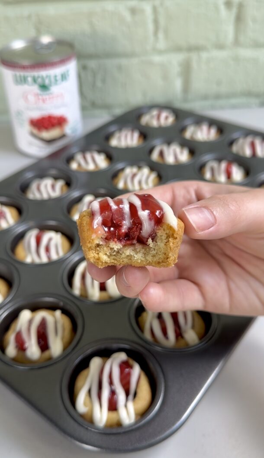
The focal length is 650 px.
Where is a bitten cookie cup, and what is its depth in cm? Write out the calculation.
Pixel: (130, 233)
Endpoints: (78, 229), (182, 234)
Span in pixels = √((182 − 78)² + (234 − 229)²) = 104 px
True span ≈ 4.4 cm
Distance = focal length × true span / span in pixels = 650 × 4.4 / 104 = 27.5 cm
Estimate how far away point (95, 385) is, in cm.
30.5
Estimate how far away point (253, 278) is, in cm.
32.8
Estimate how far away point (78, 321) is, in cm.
33.2
